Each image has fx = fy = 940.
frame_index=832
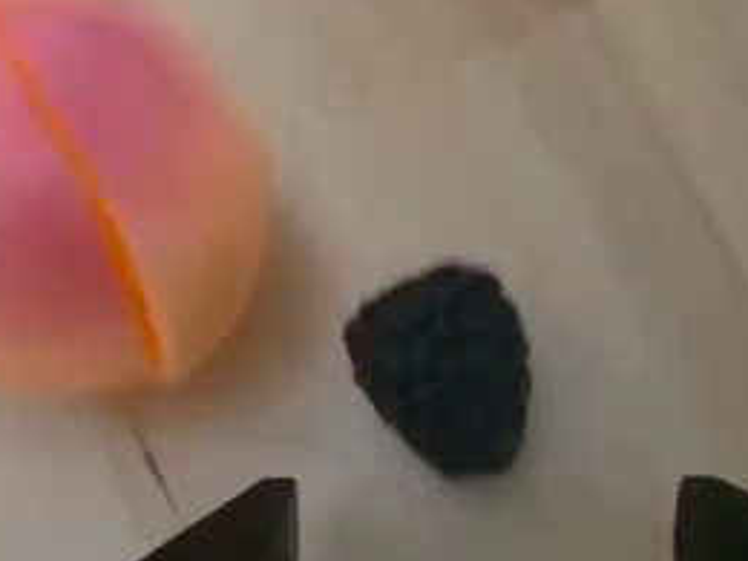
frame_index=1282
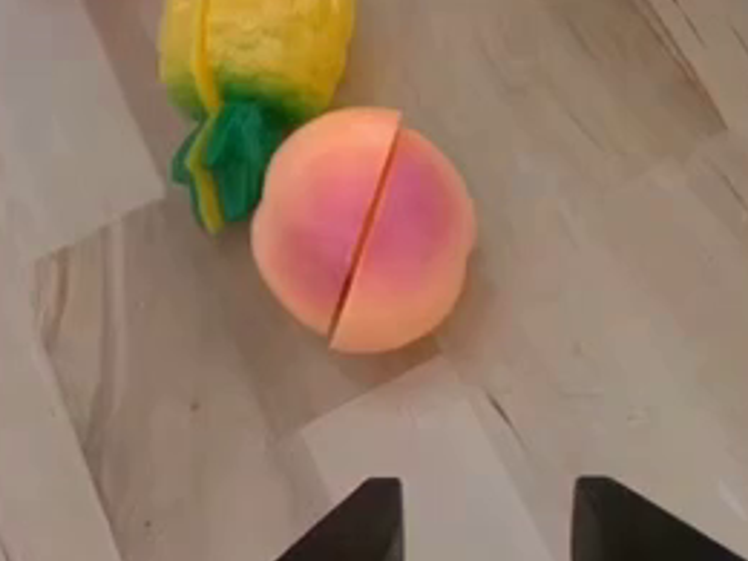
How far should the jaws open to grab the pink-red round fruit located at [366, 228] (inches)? 2.0
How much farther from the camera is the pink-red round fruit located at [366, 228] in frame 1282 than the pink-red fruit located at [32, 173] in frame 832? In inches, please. 3.8
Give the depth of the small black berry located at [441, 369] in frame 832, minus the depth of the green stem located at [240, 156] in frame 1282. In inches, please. -4.6
